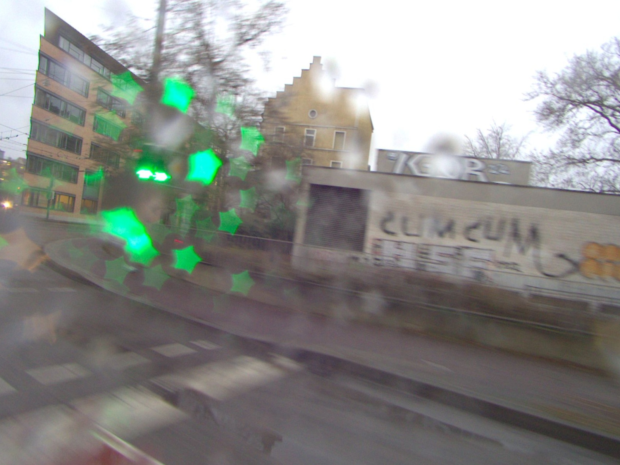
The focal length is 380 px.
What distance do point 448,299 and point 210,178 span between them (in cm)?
819

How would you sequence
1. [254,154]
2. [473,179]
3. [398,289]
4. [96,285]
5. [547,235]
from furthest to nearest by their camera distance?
1. [473,179]
2. [547,235]
3. [254,154]
4. [96,285]
5. [398,289]

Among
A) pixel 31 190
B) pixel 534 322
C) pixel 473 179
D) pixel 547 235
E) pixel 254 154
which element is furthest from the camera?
pixel 31 190

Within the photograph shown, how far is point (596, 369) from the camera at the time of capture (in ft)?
20.9

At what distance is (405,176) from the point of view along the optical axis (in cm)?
1835

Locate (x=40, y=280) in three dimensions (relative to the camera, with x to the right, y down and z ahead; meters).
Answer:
(-5.70, 0.97, 7.75)

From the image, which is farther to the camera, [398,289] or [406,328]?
[398,289]

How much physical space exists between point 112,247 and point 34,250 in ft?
8.47

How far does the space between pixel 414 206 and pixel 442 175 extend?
279 cm

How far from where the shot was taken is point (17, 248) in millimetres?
12491

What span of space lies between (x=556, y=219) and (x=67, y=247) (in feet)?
66.1

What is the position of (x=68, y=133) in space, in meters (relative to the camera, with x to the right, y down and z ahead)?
(-29.25, -11.59, 44.99)

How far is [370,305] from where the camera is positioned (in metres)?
7.63

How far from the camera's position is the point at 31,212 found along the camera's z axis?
4077 cm

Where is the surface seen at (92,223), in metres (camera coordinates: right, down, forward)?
(-29.50, -1.17, 50.11)

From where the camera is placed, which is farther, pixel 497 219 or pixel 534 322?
pixel 497 219

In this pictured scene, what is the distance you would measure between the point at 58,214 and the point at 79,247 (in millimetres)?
36737

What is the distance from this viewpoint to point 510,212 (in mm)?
17620

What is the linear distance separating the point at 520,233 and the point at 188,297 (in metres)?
15.1

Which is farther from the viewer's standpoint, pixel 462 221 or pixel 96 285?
pixel 462 221

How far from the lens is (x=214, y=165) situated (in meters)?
12.2

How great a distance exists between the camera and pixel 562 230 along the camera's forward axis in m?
17.3

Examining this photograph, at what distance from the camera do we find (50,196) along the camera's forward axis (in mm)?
41523
